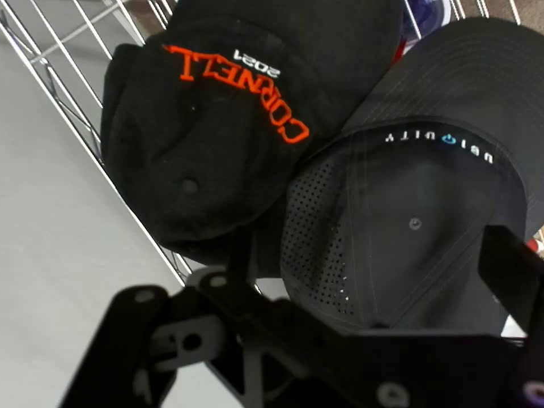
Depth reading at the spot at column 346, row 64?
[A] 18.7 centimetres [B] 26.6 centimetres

[B] 26.6 centimetres

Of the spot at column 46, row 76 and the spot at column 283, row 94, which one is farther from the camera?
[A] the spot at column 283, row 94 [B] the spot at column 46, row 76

[B] the spot at column 46, row 76

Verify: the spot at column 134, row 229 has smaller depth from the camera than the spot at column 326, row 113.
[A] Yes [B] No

[B] No

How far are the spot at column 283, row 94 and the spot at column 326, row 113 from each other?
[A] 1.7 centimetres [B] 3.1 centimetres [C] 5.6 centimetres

[B] 3.1 centimetres

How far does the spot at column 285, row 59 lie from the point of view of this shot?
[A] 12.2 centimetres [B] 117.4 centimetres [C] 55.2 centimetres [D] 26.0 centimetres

[D] 26.0 centimetres

